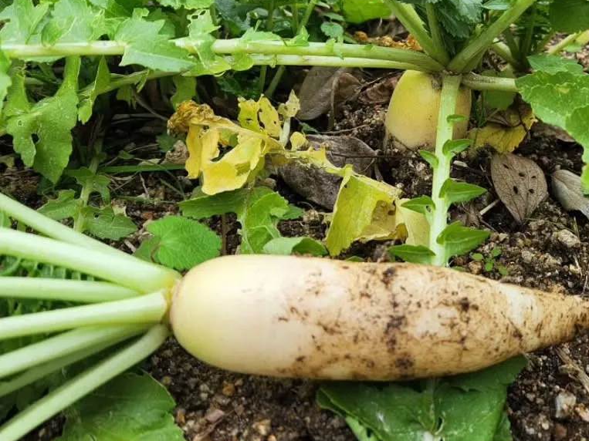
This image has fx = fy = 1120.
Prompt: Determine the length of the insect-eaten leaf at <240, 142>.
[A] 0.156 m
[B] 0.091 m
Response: B

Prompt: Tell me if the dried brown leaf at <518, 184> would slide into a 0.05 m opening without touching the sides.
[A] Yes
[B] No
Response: A

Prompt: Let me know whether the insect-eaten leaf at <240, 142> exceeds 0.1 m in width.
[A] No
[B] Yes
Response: A

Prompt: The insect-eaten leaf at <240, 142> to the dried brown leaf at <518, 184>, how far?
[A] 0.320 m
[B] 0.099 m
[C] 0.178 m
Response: C

